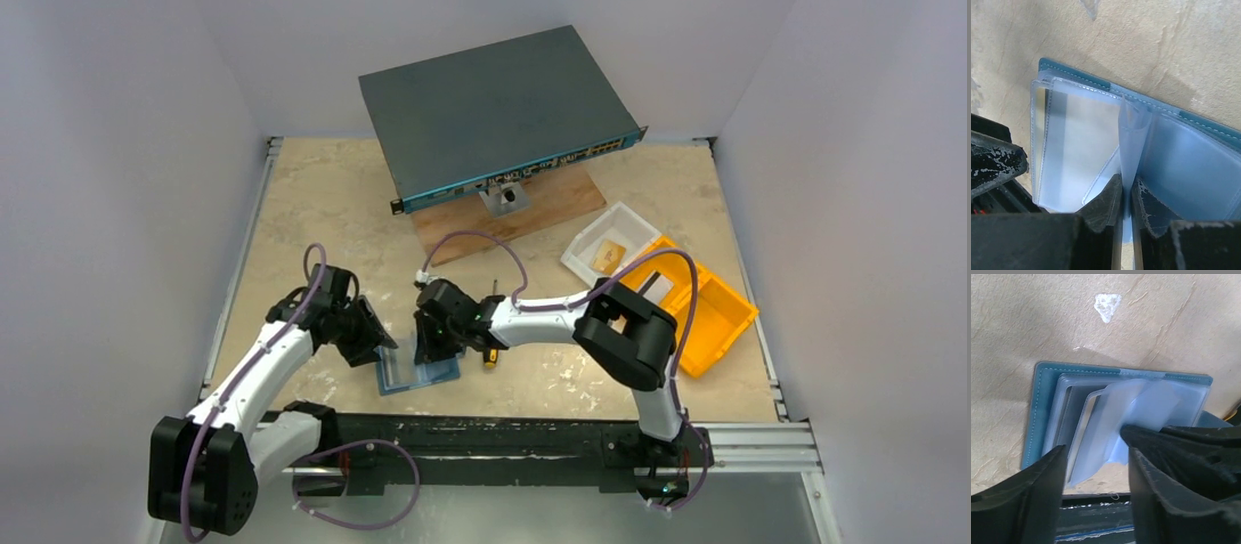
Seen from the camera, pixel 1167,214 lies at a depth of 8.2 cm.
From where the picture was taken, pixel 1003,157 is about 11.1 cm away.
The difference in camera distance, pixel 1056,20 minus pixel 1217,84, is 4.5 cm.
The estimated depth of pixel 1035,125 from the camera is 18.0 cm.
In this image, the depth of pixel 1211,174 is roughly 10.9 cm.
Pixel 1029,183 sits 23.4 cm from the camera.
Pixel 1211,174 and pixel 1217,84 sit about 4.2 cm from each other.
